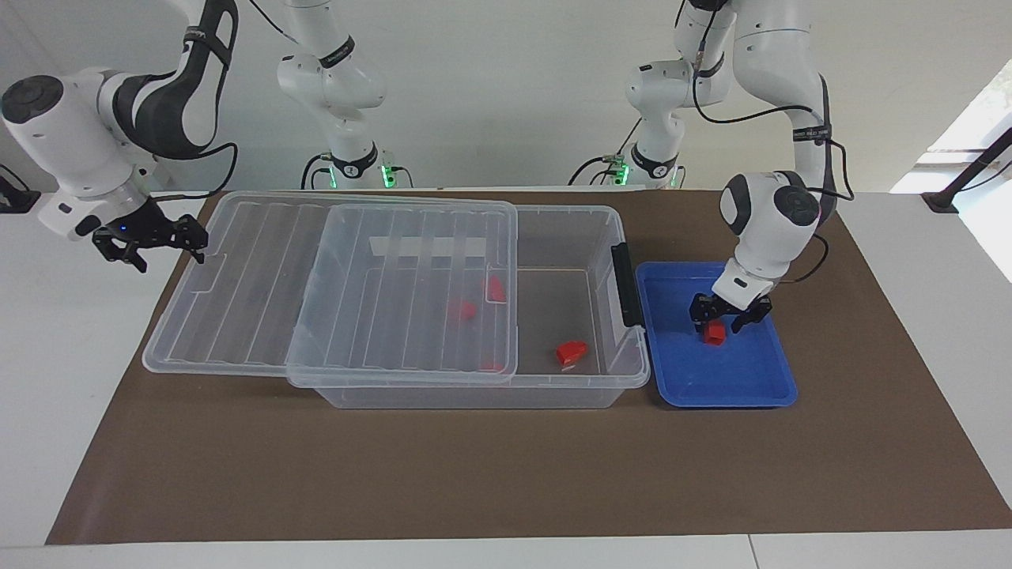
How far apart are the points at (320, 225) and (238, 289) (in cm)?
18.7
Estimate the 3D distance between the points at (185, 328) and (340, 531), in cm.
41.3
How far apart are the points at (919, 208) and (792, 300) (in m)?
0.533
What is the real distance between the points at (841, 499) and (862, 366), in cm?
29.2
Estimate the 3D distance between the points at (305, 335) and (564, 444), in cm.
48.6
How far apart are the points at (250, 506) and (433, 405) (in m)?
0.338
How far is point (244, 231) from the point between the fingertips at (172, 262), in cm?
12.6
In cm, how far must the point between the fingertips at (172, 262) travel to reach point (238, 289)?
13.0
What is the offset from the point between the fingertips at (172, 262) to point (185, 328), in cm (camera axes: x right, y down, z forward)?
6.3, 10.9, -6.2
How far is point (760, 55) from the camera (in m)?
0.754
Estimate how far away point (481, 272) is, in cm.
87.8
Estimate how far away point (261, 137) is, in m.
1.820
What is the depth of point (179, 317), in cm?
79.7
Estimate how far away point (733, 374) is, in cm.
95.3
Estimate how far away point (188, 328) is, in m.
0.785
